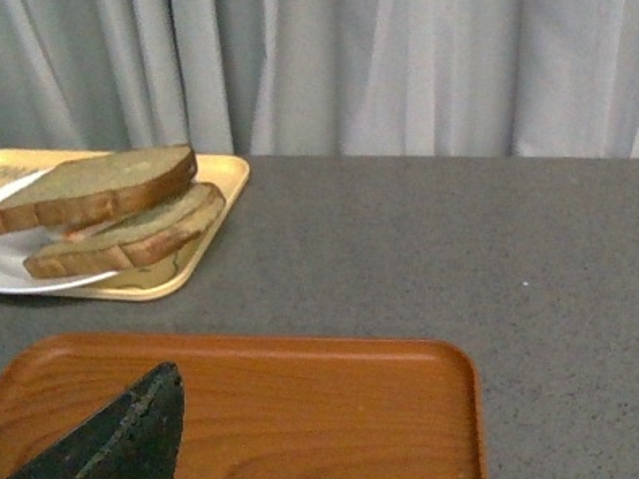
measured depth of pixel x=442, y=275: 50.5 centimetres.
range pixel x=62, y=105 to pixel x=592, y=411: 60.7 centimetres.
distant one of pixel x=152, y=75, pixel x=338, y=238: Pixel x=152, y=75.
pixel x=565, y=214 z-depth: 56.4 centimetres.
